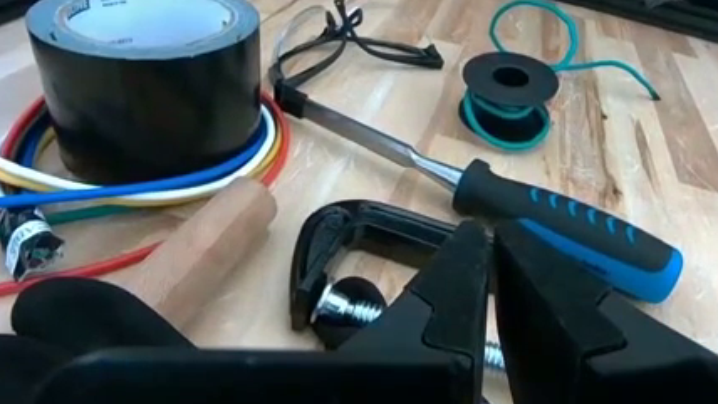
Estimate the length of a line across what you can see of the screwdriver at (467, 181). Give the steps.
Actual size ≈ 25.7 cm
Opposite edges: (275, 89), (676, 281)
Size in pixels = sqrt((676 - 275)^2 + (281 - 89)^2) = 445 px
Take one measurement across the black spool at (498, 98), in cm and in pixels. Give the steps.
Actual size ≈ 5.2 cm
Opposite edges: (467, 94), (543, 104)
Size in pixels = sqrt((543 - 467)^2 + (104 - 94)^2) = 77 px
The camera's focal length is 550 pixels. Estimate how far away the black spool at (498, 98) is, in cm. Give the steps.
Distance = focal length * actual size / size in pixels = 550 * 5.2 / 77 = 37.1 cm
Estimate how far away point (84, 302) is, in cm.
16.0
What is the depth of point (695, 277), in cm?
30.4
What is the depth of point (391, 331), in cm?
6.2
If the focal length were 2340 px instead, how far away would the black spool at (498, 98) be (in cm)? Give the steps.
Distance = focal length * actual size / size in pixels = 2340 * 5.2 / 77 = 158.0 cm
